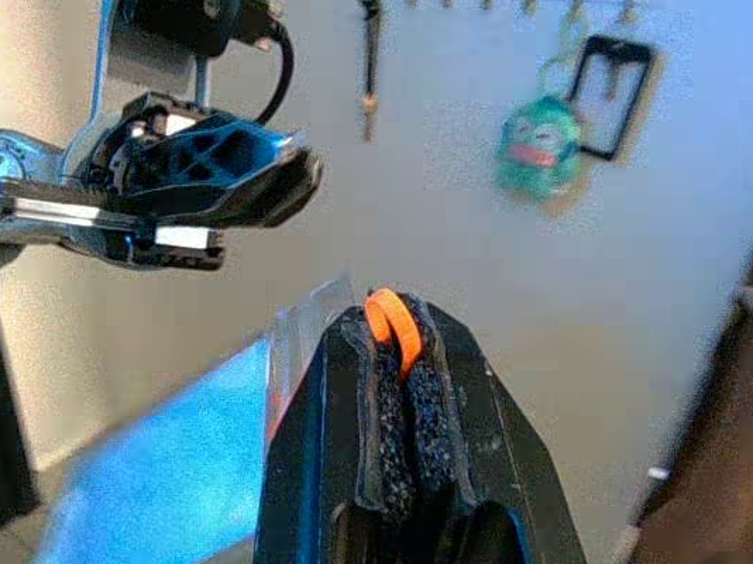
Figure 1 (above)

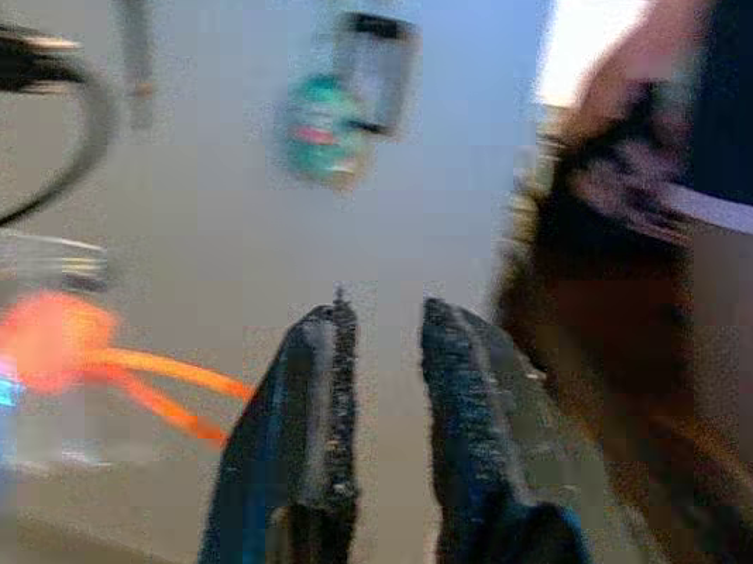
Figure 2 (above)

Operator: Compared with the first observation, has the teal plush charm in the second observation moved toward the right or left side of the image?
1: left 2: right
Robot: 1
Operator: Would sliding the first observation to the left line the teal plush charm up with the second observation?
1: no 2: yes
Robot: 2
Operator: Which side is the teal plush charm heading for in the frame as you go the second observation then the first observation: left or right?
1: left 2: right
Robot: 2
